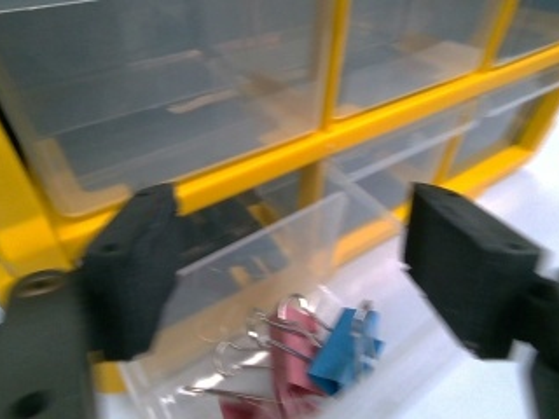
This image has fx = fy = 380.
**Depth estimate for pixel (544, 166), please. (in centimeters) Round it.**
Roughly 37 cm.

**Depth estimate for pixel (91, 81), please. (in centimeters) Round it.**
Roughly 11 cm.

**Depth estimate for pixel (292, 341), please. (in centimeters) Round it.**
Roughly 19 cm.

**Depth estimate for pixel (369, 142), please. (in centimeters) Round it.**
Roughly 20 cm.

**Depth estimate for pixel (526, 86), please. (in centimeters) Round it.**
Roughly 26 cm.

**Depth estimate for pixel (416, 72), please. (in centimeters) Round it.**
Roughly 20 cm.

